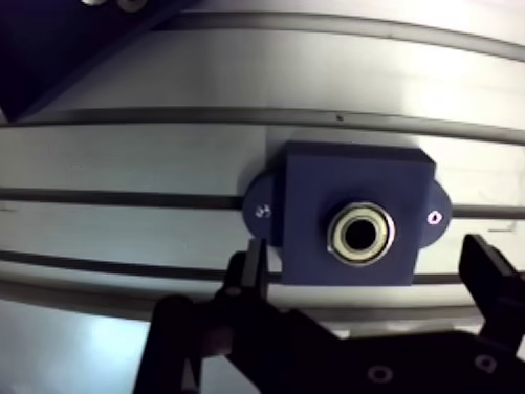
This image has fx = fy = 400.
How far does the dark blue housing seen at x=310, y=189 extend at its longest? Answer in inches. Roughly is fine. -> ~5 in
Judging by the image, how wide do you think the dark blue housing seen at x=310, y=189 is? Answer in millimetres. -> ~77 mm
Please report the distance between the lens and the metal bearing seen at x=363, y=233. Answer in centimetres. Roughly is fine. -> ~20 cm
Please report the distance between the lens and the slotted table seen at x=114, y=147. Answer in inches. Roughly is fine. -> ~8 in
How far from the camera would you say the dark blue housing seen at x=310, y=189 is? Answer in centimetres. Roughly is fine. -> ~20 cm
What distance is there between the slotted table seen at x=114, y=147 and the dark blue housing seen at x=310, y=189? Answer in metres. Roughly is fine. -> ~0.11 m
